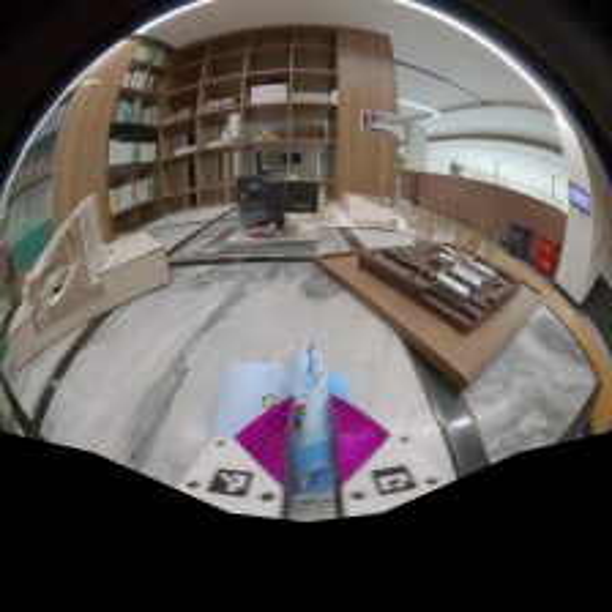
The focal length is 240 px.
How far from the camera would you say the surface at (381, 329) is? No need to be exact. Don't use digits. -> Thirty-five centimetres.
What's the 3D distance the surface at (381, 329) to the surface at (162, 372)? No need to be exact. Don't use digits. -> Thirty-two centimetres.
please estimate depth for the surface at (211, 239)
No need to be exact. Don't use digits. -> Seventy-seven centimetres.
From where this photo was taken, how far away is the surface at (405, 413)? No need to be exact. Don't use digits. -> Twenty-two centimetres.
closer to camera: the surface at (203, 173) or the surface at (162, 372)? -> The surface at (162, 372).
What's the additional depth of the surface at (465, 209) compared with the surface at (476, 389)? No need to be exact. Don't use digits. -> Four hundred eleven centimetres.
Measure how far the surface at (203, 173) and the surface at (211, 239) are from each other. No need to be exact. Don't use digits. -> Two hundred forty centimetres.
